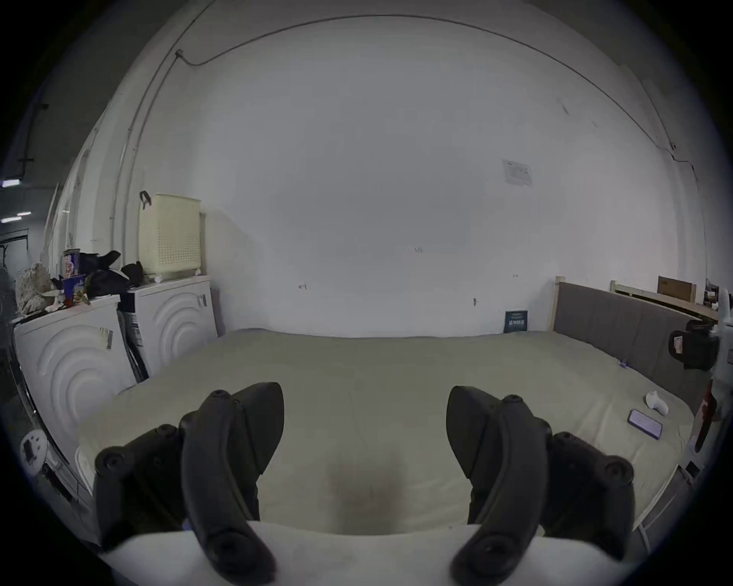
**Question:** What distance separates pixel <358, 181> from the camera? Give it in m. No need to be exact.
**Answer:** Roughly 1.08 m.

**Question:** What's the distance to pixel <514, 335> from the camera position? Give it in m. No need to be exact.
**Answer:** Roughly 1.04 m.

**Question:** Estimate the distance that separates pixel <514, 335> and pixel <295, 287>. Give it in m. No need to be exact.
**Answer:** Roughly 1.29 m.

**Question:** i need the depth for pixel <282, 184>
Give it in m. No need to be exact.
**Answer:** Roughly 1.10 m.

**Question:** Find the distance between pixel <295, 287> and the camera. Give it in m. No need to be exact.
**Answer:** Roughly 1.19 m.

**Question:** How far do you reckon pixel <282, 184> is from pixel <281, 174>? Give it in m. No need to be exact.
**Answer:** Roughly 0.07 m.

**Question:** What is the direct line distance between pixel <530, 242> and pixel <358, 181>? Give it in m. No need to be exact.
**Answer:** Roughly 1.08 m.

